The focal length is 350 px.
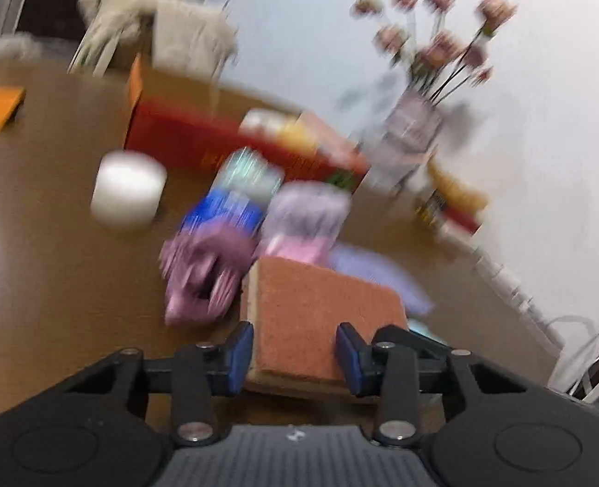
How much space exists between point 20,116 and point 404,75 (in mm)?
1029

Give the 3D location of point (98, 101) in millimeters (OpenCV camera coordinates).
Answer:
(-297, -211, 416)

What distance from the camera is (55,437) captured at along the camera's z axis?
0.149 feet

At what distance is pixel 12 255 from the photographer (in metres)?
0.17

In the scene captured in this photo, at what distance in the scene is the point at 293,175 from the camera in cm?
43.6

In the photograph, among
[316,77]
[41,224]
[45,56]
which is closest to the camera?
[41,224]

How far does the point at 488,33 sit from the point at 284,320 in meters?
0.75

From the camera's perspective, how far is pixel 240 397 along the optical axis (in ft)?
0.63

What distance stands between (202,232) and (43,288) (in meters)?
0.11

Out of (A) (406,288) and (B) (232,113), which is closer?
(A) (406,288)

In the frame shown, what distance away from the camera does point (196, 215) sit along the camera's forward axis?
276mm

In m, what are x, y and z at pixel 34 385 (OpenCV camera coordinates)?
(-0.136, 0.073, 0.126)

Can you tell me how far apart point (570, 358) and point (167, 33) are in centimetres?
148.9

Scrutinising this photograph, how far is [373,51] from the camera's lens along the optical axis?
106.8 centimetres

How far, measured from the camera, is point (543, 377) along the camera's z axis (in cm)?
41.6

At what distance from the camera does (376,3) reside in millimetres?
762

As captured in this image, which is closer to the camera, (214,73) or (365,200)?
(365,200)

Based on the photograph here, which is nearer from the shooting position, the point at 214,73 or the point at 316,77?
the point at 214,73

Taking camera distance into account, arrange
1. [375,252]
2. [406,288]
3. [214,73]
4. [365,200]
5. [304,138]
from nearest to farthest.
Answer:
[406,288], [375,252], [304,138], [365,200], [214,73]

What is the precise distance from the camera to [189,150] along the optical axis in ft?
1.15

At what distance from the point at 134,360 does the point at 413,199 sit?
0.81m

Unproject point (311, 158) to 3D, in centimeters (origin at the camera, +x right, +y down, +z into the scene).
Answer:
(1.5, -10.7, 42.8)

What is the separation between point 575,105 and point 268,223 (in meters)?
0.80
